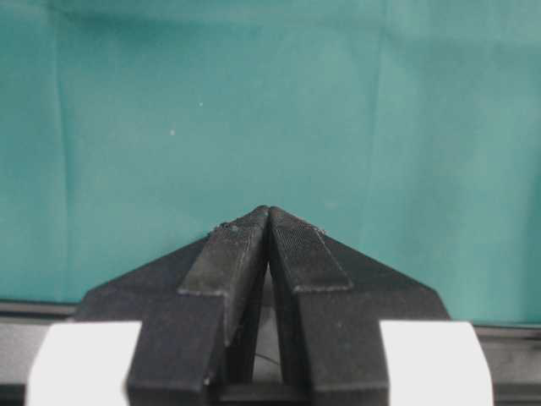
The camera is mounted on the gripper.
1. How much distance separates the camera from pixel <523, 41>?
38.2 cm
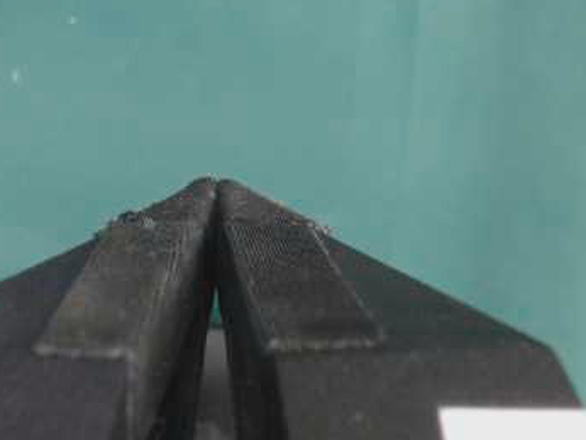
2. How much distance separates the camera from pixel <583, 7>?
40.6 cm
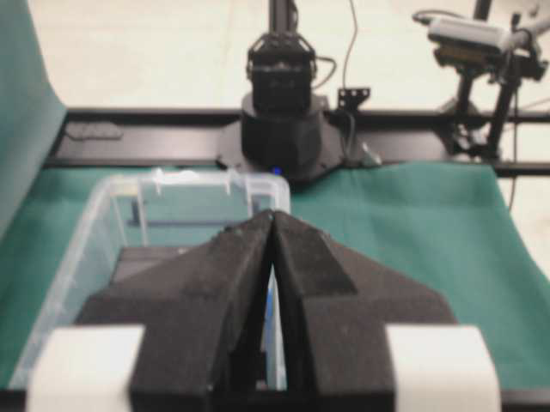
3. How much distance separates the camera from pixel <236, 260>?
10.0 cm
